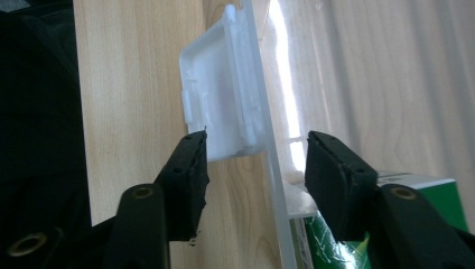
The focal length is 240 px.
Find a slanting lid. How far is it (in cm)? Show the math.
Location: (222, 100)
Opposite edges: (212, 27), (233, 156)
Size in pixels = sqrt((233 - 212)**2 + (156 - 27)**2) = 131 px
Physical size ~ 6.2 cm
Distance = focal length * physical size / size in pixels = 240 * 6.2 / 131 = 11.4 cm
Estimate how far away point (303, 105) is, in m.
0.20
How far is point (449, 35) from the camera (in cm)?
20.0
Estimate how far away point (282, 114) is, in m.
0.20
